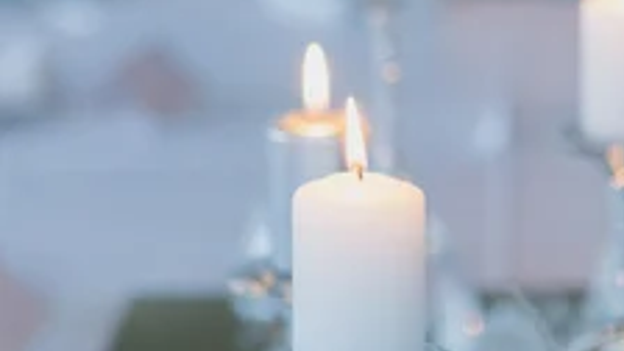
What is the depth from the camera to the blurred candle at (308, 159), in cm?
159.7
